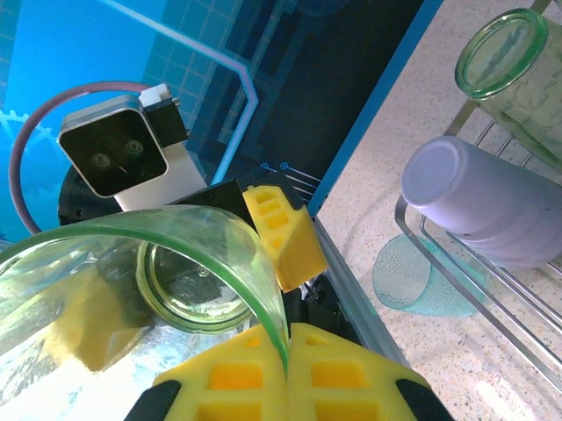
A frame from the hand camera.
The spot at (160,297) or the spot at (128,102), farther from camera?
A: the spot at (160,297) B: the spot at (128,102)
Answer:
B
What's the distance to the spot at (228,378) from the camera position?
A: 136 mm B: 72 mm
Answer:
B
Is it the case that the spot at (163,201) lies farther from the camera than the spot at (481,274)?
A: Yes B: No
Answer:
B
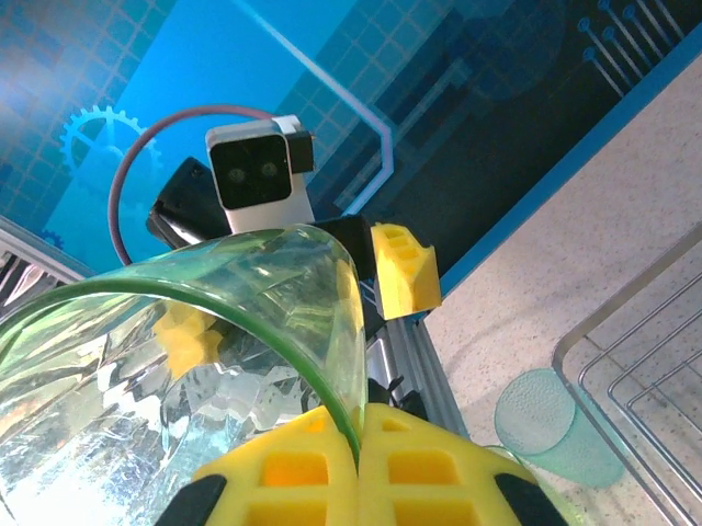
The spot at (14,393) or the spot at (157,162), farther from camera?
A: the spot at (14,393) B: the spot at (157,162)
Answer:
B
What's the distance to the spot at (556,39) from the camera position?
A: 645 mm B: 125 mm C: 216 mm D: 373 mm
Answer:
A
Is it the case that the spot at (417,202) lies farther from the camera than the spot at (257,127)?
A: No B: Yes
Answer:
B
